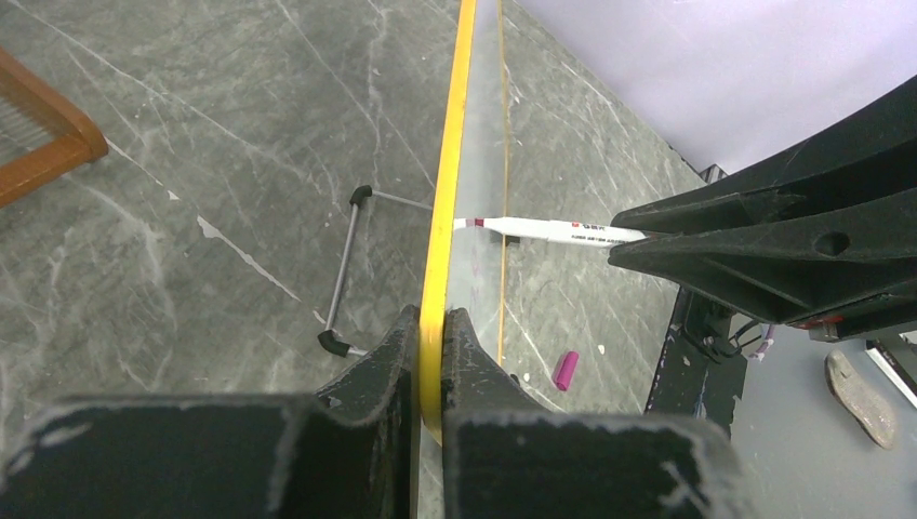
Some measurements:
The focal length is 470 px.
In which direction and by how much should the end effector translate sideways to align with the white marker at pixel (574, 233)?
Answer: Right: 2.3 in.
Robot self-check: advance 3 in in gripper direction; still short of the magenta cap at pixel (565, 370)?
Answer: Yes.
Is the magenta cap at pixel (565, 370) on the gripper's right or left side?
Answer: Right.
What forward advance puts the fingertips level with the white marker at pixel (574, 233)?
Answer: 2.4 in.
